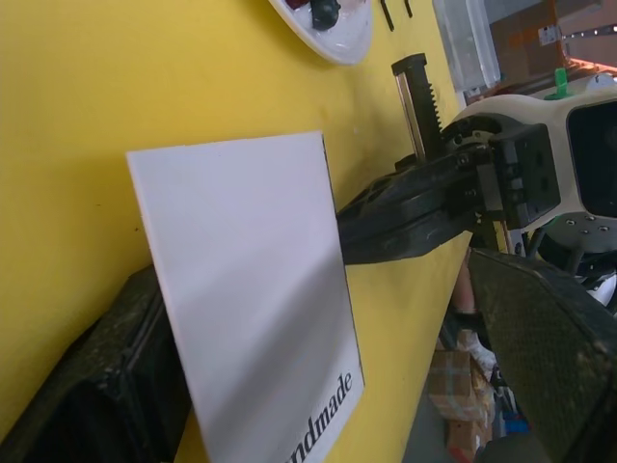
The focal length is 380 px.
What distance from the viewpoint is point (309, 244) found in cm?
9.4

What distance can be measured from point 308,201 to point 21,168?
5.6 cm

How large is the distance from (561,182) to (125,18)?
15.6cm

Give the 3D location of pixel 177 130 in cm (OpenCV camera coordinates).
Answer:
(-3.0, -2.4, 9.2)

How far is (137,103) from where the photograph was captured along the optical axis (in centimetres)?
8.3

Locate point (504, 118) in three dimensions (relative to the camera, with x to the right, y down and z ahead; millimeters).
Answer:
(82, -46, 155)

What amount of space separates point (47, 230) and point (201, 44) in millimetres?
62

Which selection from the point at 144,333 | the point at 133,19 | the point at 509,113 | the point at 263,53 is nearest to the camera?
the point at 144,333

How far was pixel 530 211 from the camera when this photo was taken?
145 millimetres

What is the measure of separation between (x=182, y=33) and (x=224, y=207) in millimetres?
54

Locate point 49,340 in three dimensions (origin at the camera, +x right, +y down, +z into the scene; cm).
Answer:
(-4.5, 2.0, 6.6)

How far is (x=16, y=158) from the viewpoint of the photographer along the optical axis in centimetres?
6.4

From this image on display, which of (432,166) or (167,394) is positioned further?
(432,166)

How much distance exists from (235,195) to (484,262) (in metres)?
0.06

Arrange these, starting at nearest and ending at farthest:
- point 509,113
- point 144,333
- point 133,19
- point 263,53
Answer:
point 144,333
point 133,19
point 263,53
point 509,113

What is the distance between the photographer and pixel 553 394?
0.07m

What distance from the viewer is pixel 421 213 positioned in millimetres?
138

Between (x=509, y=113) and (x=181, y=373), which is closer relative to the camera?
(x=181, y=373)

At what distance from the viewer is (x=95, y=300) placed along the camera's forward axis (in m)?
0.07

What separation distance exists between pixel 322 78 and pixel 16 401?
0.471 feet

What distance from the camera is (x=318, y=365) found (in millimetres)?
94

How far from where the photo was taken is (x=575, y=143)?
0.14 m
